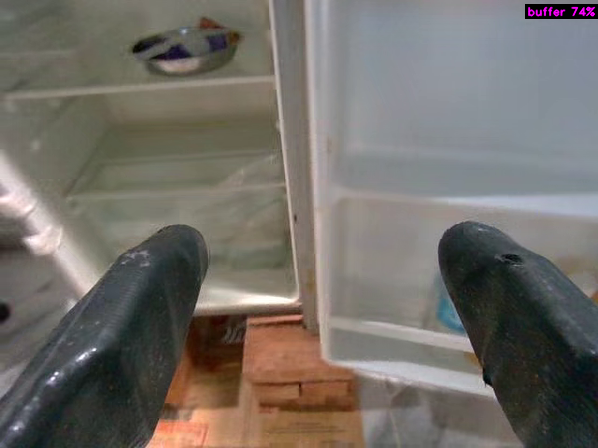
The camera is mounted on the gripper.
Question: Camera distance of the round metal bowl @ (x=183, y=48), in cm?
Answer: 53.8

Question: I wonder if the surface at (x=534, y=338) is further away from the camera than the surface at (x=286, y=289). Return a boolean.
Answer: False

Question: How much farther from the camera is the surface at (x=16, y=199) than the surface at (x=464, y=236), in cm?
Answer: 45.1

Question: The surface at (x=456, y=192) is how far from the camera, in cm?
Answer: 38.0

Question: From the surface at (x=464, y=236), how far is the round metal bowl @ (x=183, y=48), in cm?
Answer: 55.2

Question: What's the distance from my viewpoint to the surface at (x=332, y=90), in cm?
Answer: 32.0

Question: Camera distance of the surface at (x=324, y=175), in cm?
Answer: 36.9

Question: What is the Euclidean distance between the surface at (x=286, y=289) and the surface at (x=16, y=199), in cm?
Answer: 47.5

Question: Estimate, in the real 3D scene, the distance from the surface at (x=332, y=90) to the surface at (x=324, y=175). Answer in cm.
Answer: 8.2

